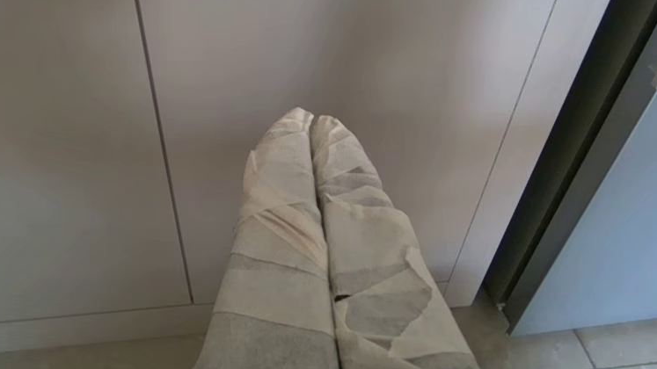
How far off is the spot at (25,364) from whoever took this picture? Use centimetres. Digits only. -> 99.3
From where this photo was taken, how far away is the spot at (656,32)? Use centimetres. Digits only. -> 69.1
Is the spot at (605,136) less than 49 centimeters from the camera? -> Nope
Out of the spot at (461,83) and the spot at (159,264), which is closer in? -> spot at (461,83)
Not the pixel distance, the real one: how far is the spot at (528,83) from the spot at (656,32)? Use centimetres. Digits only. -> 14.4
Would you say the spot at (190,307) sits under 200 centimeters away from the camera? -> Yep
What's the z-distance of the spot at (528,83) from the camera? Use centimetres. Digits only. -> 77.1
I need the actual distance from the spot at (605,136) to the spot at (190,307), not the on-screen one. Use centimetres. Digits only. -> 68.8
